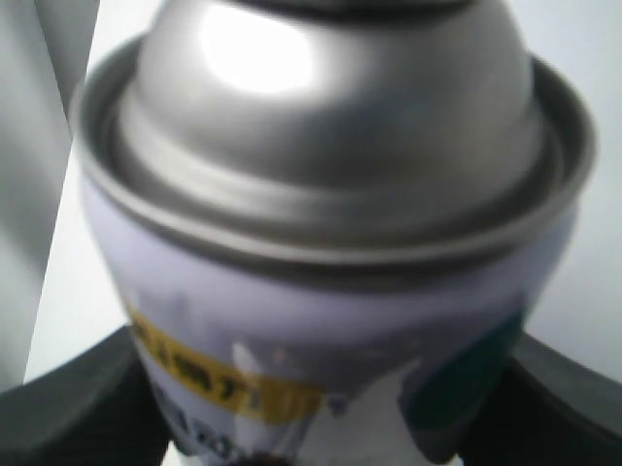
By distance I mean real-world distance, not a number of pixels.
Query: Distance from the spot at (34, 228) to the spot at (68, 140)?
Result: about 130 mm
Query: What's the z-distance of the spot at (58, 187) from the camera?
Result: about 662 mm
Query: depth of the spot at (23, 66)
Result: about 569 mm
Query: Where along the depth axis is the spot at (585, 78), counting from the camera?
Result: about 149 mm
